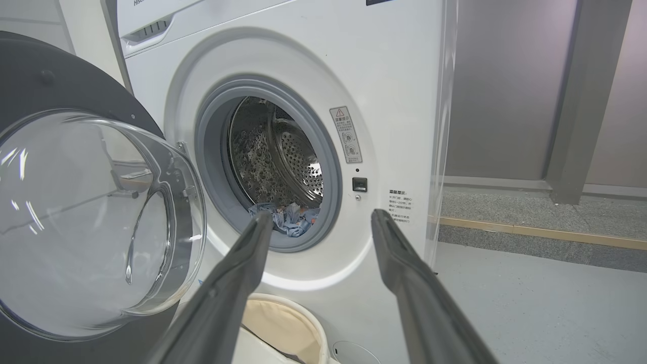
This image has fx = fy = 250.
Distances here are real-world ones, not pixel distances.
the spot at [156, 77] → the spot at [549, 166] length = 139.1cm
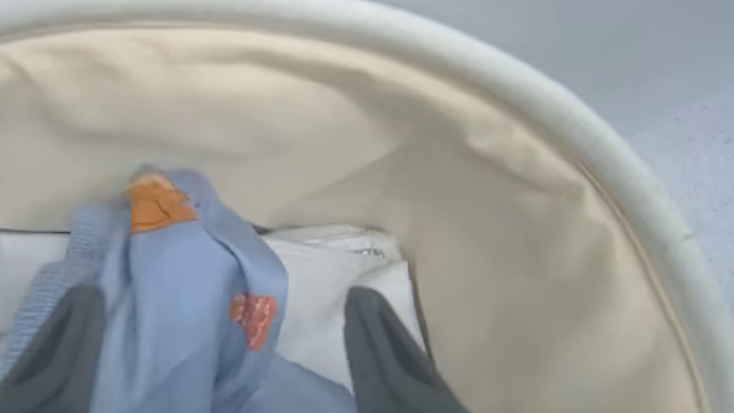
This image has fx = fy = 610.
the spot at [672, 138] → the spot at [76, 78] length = 53.7cm
